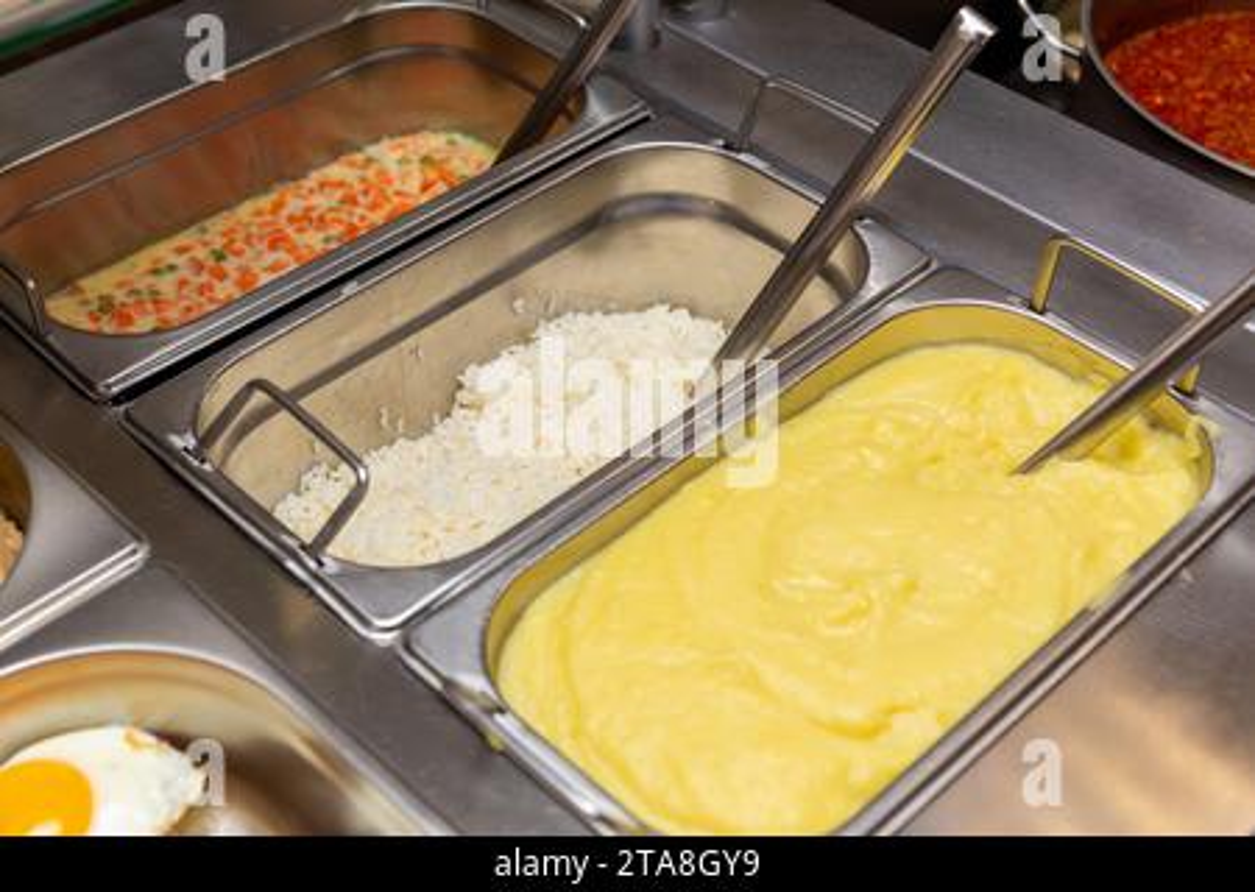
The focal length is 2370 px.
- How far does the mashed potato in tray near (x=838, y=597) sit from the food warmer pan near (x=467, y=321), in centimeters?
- 24.0 cm
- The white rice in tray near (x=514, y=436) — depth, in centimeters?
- 102.4 cm
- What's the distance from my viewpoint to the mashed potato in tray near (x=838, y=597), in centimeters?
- 88.1 cm
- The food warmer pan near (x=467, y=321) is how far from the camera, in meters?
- 1.034 m
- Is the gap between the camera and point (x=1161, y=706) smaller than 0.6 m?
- nope
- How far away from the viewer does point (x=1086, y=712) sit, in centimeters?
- 83.6 cm
